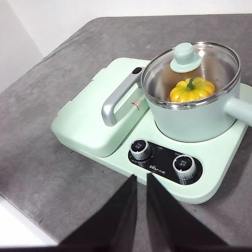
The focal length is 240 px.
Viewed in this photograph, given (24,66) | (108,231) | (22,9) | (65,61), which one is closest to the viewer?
(108,231)

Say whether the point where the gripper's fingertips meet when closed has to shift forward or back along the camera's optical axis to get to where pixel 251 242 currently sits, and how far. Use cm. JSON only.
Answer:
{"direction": "forward", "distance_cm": 19.2}

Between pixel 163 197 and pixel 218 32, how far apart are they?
2.314ft

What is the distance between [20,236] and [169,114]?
1.163 ft

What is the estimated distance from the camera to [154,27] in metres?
0.834

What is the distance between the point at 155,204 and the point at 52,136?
56.3 cm

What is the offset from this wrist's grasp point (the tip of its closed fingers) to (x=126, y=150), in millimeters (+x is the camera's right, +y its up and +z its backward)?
(-8, -15, -305)

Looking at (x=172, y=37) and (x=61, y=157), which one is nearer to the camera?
(x=61, y=157)

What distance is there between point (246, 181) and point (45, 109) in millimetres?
564

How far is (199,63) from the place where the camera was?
34.8 centimetres

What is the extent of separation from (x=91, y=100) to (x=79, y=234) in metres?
0.448

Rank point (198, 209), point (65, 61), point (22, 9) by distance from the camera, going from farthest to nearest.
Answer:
point (22, 9), point (65, 61), point (198, 209)

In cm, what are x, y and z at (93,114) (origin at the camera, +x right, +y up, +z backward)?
(-6.5, 2.3, -47.4)

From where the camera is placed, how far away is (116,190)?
446mm

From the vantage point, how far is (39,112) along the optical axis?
713 mm

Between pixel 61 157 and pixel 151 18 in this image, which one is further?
pixel 151 18

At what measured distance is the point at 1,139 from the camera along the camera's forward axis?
26.87 inches

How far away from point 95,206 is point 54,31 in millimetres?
1134

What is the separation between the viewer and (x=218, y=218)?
0.350 m

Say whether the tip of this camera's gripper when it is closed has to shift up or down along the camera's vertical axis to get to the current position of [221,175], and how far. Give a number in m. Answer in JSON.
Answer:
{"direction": "down", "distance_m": 0.042}

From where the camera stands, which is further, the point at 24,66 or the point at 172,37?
the point at 24,66

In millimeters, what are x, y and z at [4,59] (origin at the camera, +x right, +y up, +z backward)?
(-691, 380, -1403)

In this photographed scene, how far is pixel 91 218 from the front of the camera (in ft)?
0.268

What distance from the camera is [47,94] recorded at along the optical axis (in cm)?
76.7

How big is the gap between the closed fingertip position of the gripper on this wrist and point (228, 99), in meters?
0.261

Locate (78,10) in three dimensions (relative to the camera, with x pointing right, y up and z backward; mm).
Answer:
(-216, 523, -1092)

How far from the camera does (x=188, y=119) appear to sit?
1.142 ft
